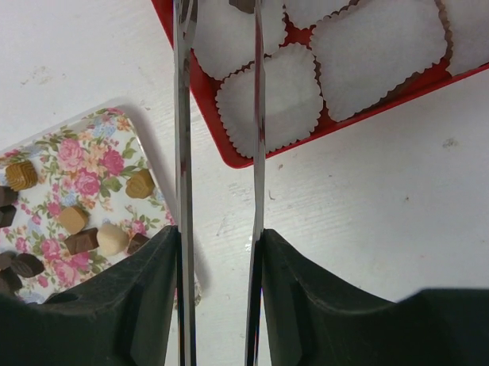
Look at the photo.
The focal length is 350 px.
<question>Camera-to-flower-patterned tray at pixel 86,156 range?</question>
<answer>approx. 345 mm</answer>
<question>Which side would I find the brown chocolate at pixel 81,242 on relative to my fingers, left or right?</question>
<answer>left</answer>
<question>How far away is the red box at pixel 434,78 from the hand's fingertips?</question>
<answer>approx. 199 mm</answer>
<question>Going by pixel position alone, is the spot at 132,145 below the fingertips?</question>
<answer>no</answer>
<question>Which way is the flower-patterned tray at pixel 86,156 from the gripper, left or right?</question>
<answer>left</answer>
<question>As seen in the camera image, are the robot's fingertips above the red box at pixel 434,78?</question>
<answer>no</answer>
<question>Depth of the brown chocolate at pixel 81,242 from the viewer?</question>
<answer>approx. 357 mm</answer>
